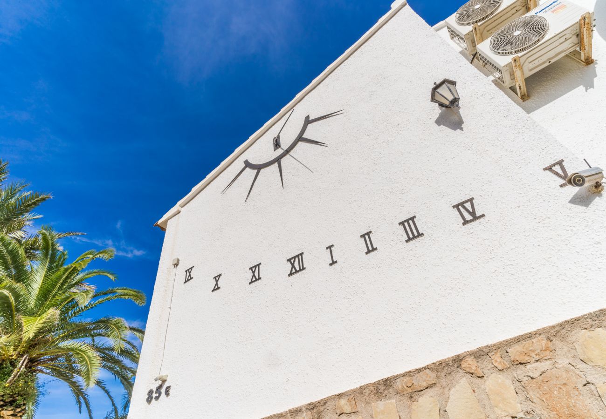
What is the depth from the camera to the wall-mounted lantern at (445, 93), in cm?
322.1
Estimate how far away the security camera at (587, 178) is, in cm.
225.0
